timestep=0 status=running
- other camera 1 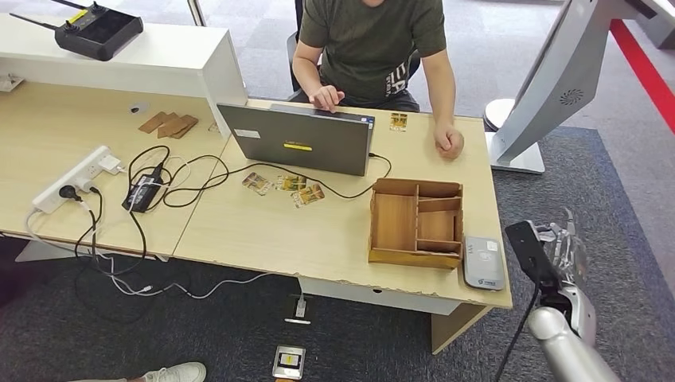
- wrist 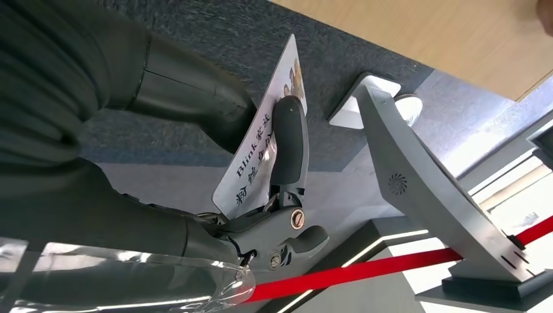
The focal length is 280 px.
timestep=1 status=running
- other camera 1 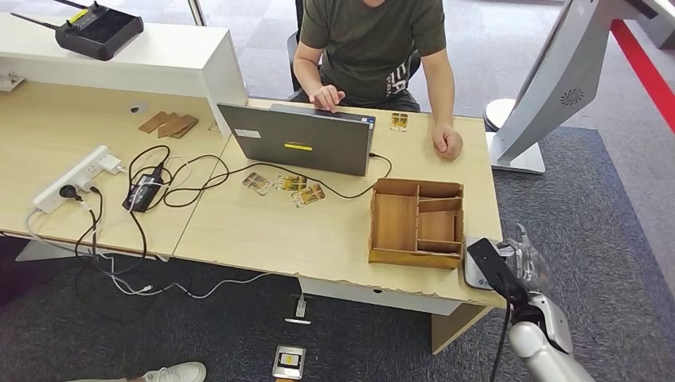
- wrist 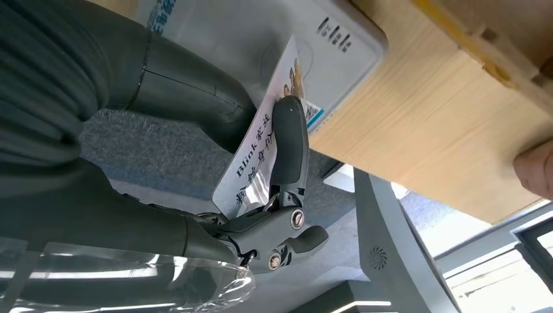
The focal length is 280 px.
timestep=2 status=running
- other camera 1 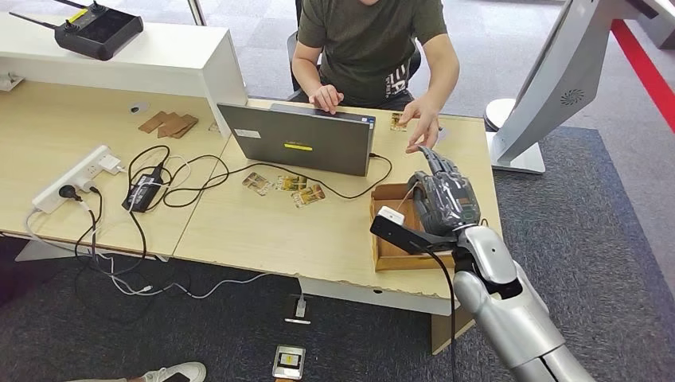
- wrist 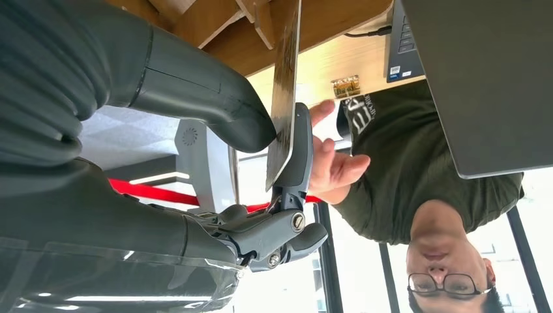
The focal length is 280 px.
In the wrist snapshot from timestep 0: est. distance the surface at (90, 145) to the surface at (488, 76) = 1222 mm
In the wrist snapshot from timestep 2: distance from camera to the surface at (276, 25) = 226 mm
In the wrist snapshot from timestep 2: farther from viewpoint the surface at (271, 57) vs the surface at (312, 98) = the surface at (312, 98)
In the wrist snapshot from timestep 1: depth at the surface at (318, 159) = 1364 mm
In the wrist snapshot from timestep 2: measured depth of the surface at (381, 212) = 720 mm
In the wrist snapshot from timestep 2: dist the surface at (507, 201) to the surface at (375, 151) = 317 mm
